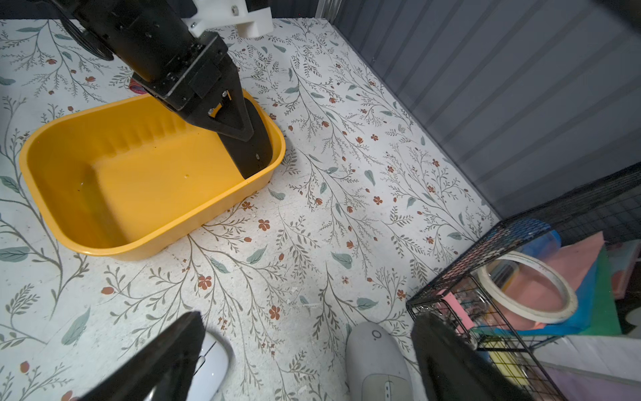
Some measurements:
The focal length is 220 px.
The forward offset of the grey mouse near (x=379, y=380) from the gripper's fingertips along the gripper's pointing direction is 0.07 meters.
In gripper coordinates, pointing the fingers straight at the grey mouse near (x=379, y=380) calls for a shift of 0.07 meters to the right and 0.17 meters down.
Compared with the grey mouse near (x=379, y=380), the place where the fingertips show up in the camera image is higher.
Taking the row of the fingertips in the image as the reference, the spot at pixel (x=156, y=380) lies below it.
